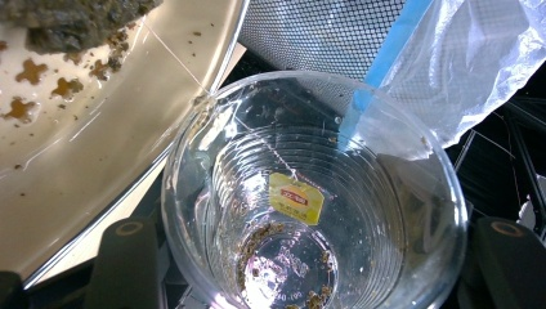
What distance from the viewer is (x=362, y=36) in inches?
9.42

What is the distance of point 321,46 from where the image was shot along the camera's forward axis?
0.840ft

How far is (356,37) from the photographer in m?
0.24

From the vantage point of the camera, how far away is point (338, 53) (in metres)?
0.26

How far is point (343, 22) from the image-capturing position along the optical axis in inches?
9.29

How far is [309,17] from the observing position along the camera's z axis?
23.8cm

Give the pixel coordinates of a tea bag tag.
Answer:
(296, 197)

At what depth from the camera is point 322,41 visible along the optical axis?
251mm

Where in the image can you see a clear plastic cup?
(316, 213)

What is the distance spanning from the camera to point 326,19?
0.24 metres
